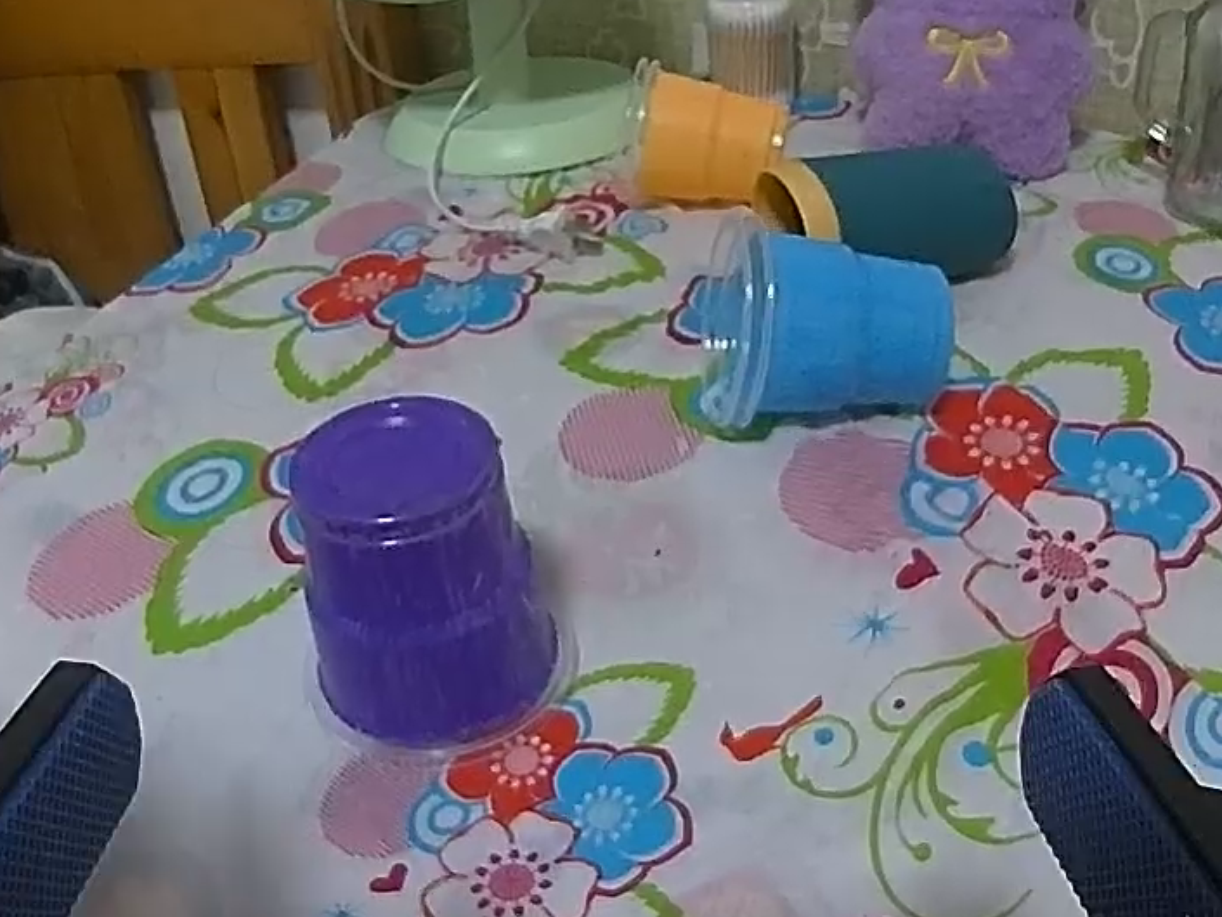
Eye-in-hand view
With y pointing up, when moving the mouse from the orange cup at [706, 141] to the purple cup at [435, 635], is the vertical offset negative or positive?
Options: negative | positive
negative
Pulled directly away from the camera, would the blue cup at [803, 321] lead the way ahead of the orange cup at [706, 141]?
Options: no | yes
no
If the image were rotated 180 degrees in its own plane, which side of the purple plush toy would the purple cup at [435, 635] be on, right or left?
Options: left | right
right
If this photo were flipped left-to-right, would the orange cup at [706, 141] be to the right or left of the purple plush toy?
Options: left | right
right
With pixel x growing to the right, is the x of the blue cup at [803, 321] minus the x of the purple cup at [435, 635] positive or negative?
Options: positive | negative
positive
